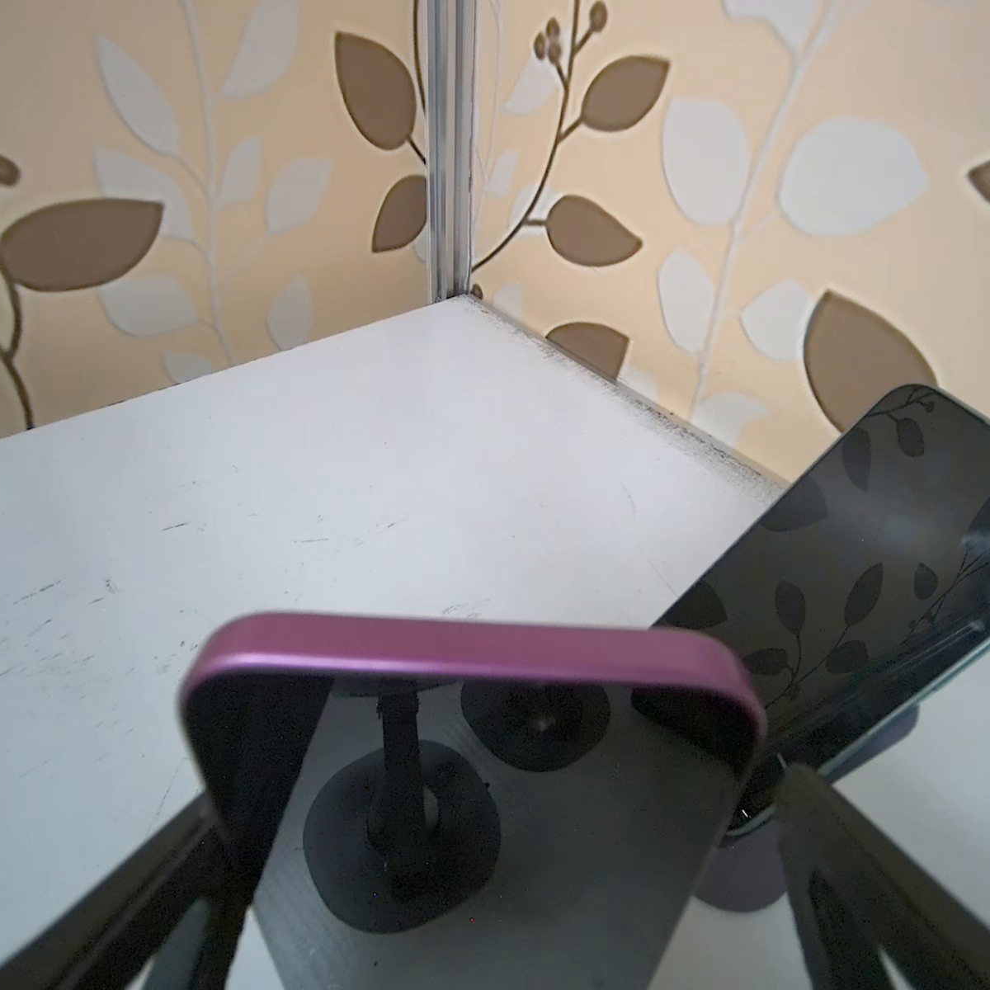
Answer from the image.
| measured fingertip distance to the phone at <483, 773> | 0.027 meters |
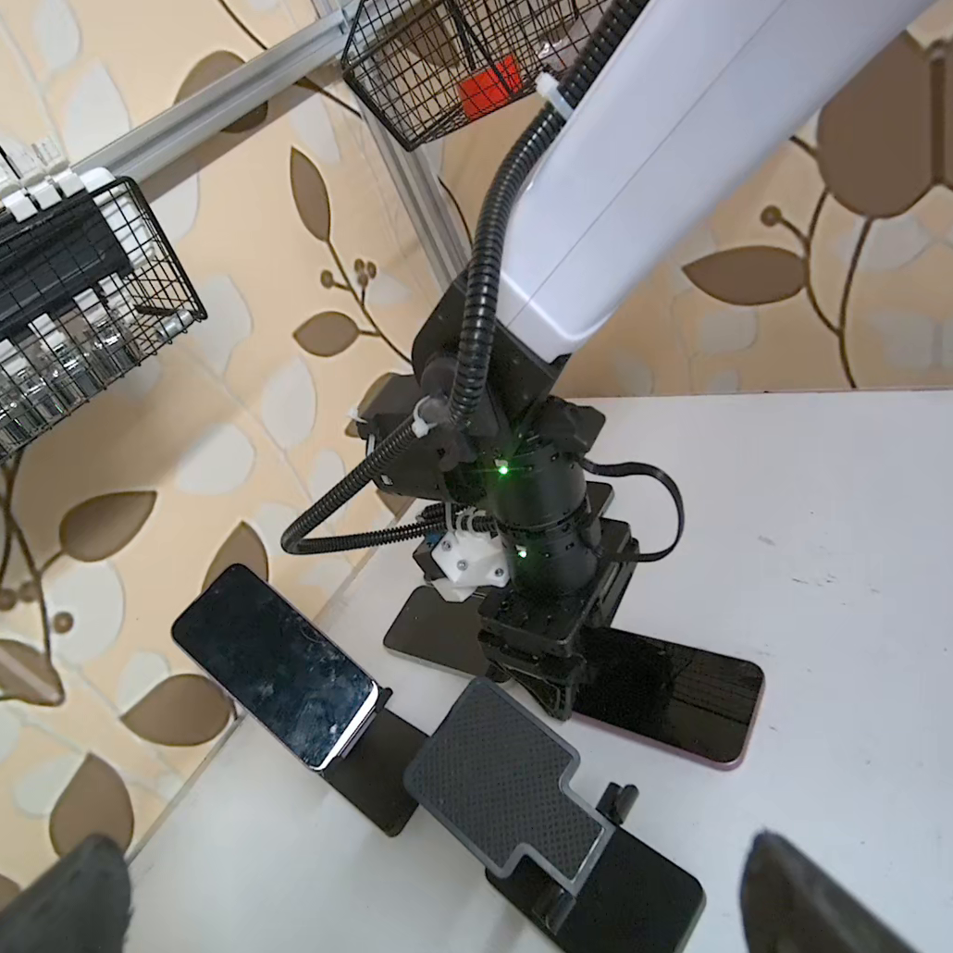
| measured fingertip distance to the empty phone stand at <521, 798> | 0.231 meters |
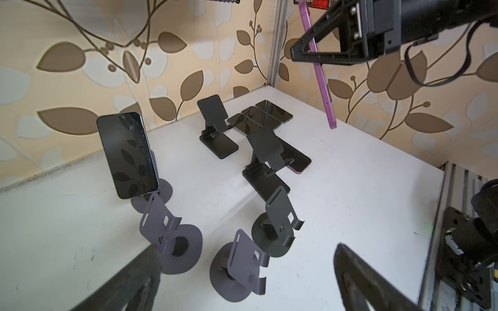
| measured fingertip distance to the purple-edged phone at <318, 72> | 0.201 meters |
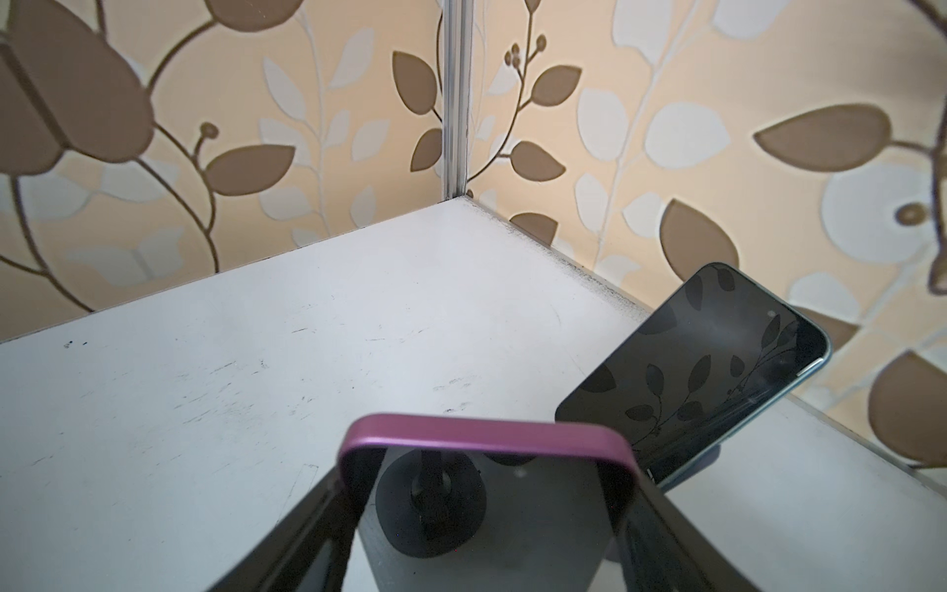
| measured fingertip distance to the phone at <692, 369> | 0.152 meters |
